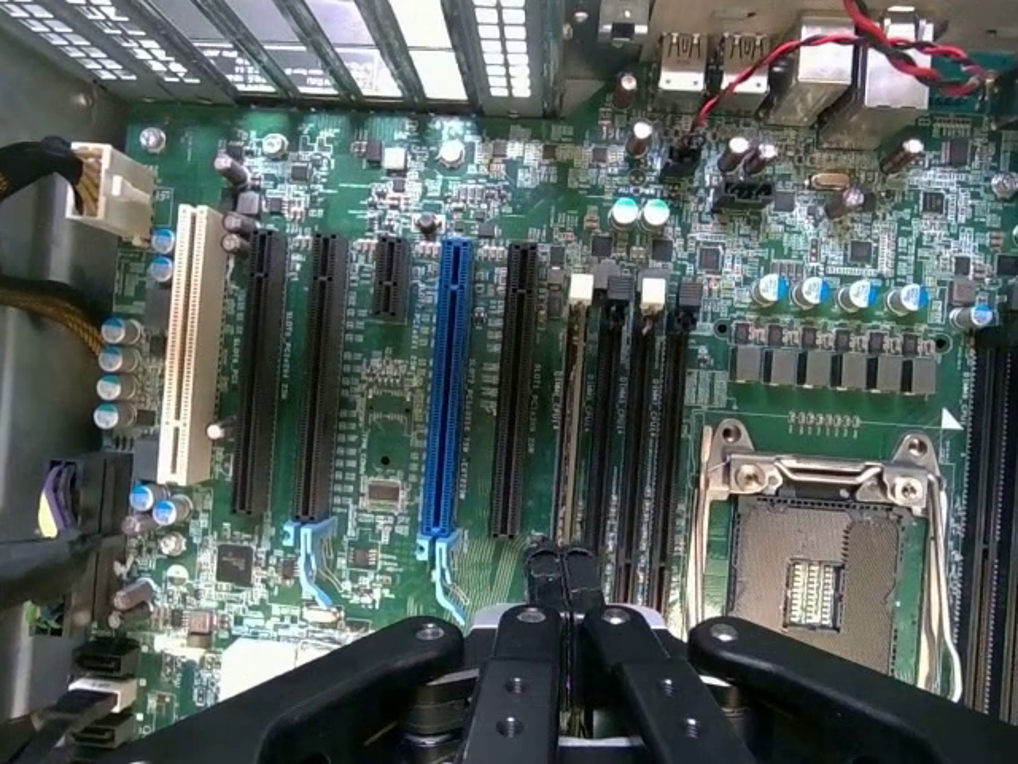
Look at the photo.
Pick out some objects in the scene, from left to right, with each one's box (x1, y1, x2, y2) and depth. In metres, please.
1. black cable: [0, 274, 107, 328]; 0.176 m
2. black cable: [0, 286, 103, 355]; 0.190 m
3. black cable: [13, 689, 118, 764]; 0.188 m
4. white power connector: [65, 142, 156, 245]; 0.191 m
5. green motherboard: [127, 92, 1018, 732]; 0.188 m

